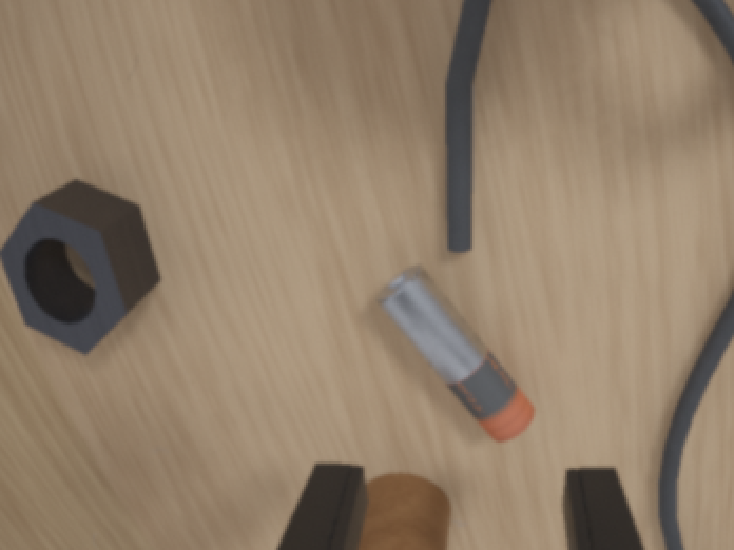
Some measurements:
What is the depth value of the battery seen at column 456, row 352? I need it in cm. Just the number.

14.8

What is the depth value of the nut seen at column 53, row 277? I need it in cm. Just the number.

16.9

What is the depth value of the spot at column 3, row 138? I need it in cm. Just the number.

16.5

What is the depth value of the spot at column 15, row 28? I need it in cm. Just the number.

15.0

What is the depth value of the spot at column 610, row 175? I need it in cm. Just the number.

13.7

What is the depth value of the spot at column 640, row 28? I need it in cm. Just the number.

12.2

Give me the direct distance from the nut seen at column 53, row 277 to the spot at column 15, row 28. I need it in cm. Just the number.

7.1

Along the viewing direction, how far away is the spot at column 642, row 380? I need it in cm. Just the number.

15.6

